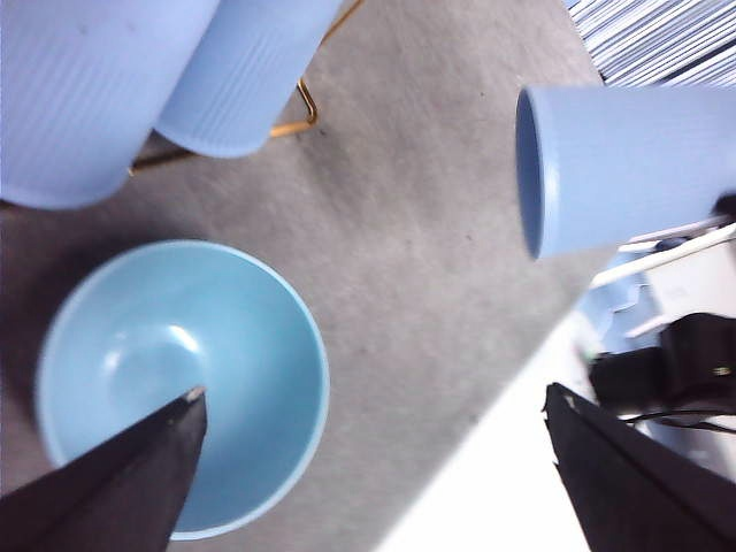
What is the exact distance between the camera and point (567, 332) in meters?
0.54

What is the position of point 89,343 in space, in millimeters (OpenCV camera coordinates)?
(-119, 28, 217)

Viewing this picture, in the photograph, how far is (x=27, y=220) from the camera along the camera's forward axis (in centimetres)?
24.3

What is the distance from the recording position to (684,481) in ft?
0.26

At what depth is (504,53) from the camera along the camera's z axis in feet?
2.09

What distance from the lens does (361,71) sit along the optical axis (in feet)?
1.45

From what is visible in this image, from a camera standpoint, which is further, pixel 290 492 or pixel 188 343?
pixel 290 492

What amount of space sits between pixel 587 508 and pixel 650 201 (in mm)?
164

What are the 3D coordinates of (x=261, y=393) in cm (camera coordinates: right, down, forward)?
(-5.8, 5.9, 26.4)

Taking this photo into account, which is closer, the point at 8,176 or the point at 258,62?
the point at 8,176

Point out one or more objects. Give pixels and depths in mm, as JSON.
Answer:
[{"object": "bowl", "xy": [173, 378], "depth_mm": 255}]

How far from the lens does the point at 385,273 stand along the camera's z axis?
38.8cm

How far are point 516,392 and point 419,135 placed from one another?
0.796 feet

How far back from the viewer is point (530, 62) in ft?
2.23

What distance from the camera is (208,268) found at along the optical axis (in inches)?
9.67

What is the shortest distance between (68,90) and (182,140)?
0.280 ft

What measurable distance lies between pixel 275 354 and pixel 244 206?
0.348 ft

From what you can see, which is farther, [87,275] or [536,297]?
[536,297]
